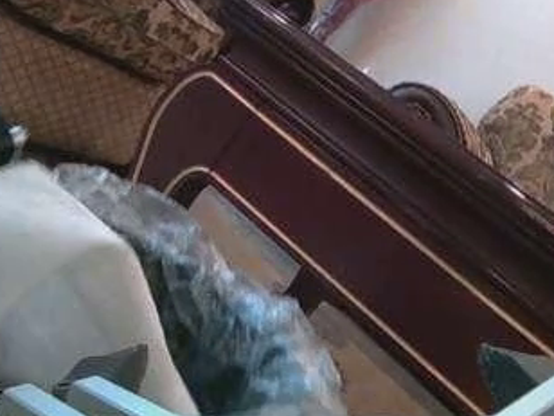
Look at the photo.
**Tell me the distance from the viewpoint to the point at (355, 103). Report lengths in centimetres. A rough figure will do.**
77 cm

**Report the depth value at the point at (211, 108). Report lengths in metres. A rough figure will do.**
0.87 m

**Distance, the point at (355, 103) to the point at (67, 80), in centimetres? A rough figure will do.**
78 cm

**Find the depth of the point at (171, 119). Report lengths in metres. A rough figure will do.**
0.89 m

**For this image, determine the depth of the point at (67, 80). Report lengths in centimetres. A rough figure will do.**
136 cm

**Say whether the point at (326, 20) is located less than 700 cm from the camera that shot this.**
yes

